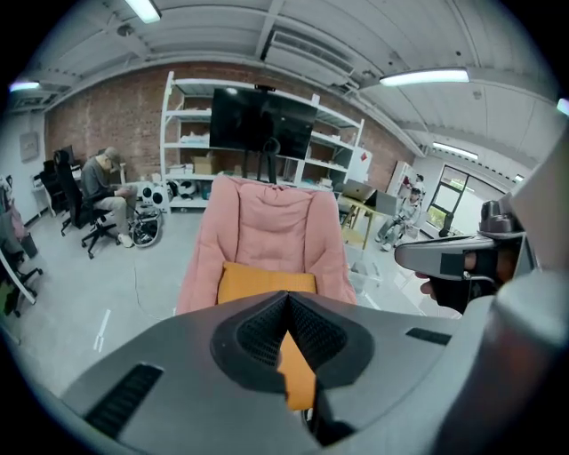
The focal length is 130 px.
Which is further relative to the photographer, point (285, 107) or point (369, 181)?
point (369, 181)

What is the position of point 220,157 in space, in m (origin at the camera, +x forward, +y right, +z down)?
(1.907, -1.054, -1.107)

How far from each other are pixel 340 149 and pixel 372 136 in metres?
1.290

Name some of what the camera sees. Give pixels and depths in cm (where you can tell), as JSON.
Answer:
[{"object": "cushion", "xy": [266, 283], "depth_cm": 45.4}, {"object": "black screen", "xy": [262, 124], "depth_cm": 128.2}, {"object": "person", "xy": [102, 191]}]

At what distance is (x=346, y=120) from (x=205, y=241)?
2.468 metres

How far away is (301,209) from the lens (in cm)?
67.1

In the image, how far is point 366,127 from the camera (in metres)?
2.429

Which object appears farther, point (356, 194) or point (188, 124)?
point (188, 124)

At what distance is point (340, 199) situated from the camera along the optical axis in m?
2.374

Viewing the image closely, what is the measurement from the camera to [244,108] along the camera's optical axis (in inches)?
44.73

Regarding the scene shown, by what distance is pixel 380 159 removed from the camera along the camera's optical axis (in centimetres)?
300.8

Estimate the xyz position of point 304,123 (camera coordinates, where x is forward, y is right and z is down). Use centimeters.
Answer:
(136.0, 23.0, -121.7)

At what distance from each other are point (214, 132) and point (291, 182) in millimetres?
1278

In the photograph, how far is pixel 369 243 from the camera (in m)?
2.091

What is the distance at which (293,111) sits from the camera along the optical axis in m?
1.257

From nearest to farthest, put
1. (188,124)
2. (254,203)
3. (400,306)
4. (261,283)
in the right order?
(261,283)
(254,203)
(400,306)
(188,124)

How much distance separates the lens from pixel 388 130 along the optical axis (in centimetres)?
259.9

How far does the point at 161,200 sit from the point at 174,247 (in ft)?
3.101
